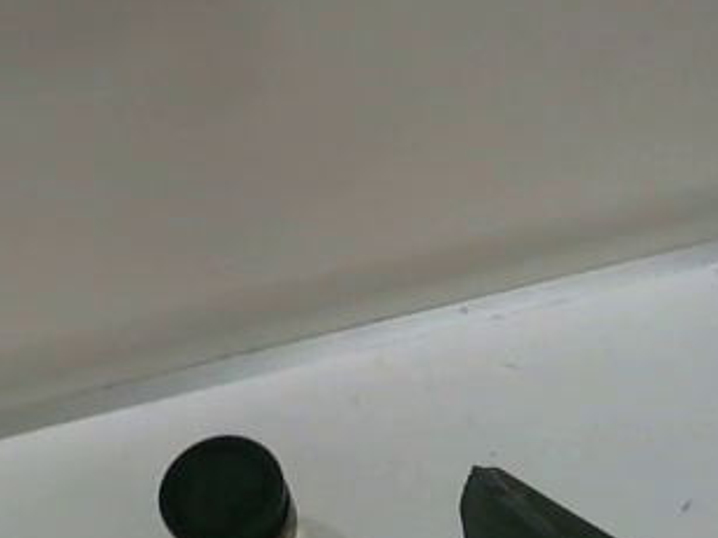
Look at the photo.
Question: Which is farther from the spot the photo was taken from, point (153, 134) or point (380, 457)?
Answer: Point (380, 457)

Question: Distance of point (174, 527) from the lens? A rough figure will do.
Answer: 210 millimeters

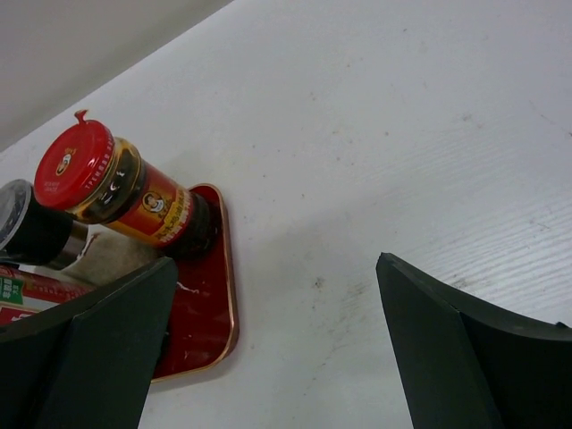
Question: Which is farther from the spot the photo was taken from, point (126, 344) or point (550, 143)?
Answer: Point (550, 143)

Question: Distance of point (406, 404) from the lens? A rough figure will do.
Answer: 213 millimeters

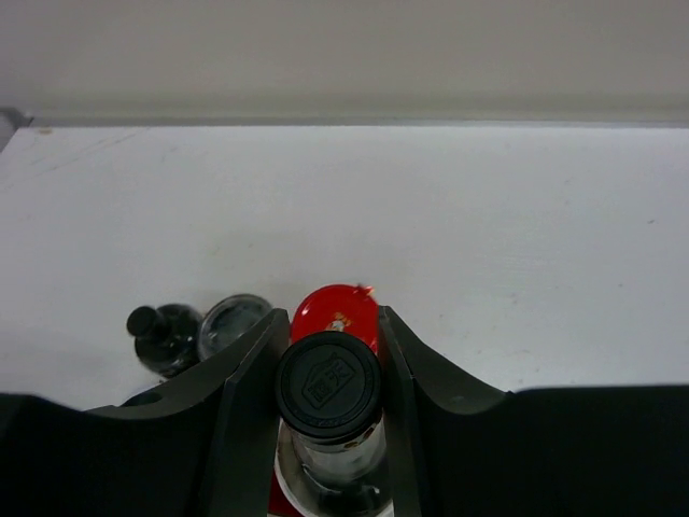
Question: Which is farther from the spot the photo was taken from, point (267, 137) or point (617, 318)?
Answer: Point (267, 137)

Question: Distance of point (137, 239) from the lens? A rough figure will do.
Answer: 535 millimeters

